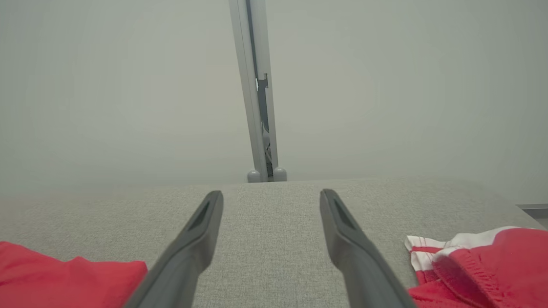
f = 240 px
[request] From the camera's point of view, is point [532, 267] or point [214, 154] farther away? Tell me briefly.
[reply] Point [214, 154] lies farther out.
[request] Distance from point [66, 106] to point [532, 267]? Tell me briefly.
[reply] Looks like 92.1 centimetres.
[request] distance from camera to point [107, 307]? Tell me briefly.
[reply] Roughly 17.4 centimetres.
[request] I want to know how far point [66, 106] is from the camera. Tell me briefly.
[reply] I'd estimate 63.9 centimetres.
[request] Need to know if point [517, 55] is further from the camera than point [180, 274].
[reply] yes
[request] From the camera, how far is point [525, 48]? Tell me briefly.
[reply] Its depth is about 54.7 centimetres.
[request] Not the pixel distance, the real one: how far is point [525, 48] from point [180, 274]? Tell me briefly.
[reply] The distance is about 81.3 centimetres.
